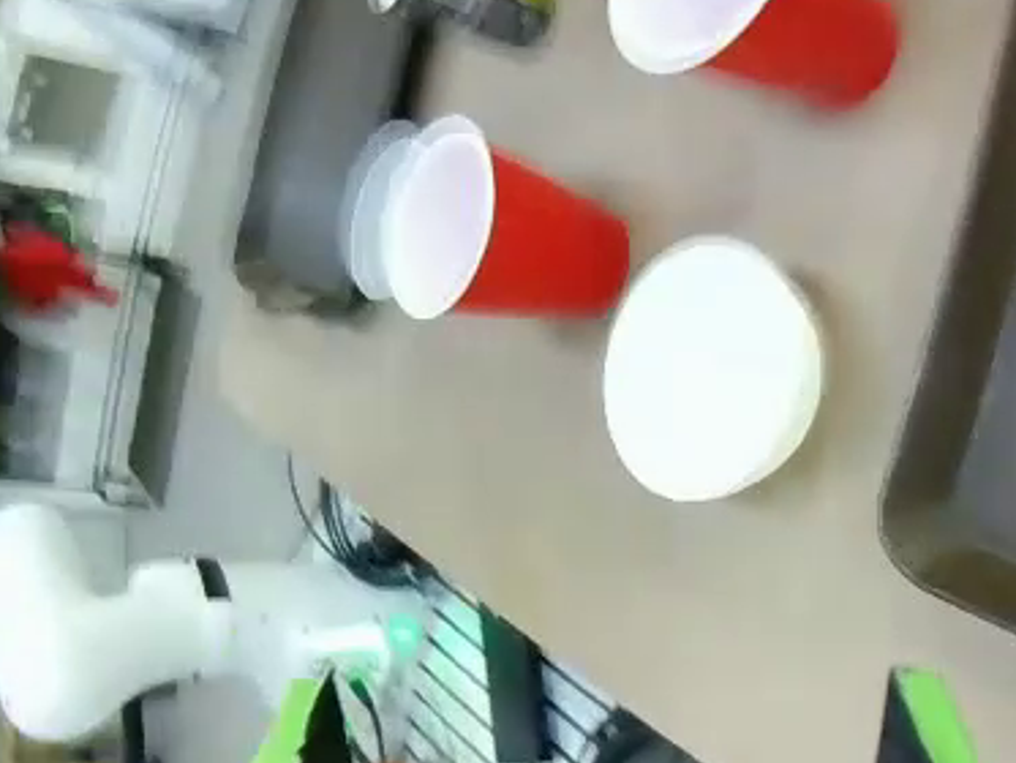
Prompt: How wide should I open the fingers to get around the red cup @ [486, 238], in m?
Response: Around 0.081 m

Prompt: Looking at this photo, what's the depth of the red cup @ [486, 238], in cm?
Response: Around 46.5 cm

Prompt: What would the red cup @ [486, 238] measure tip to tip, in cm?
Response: Around 12.8 cm

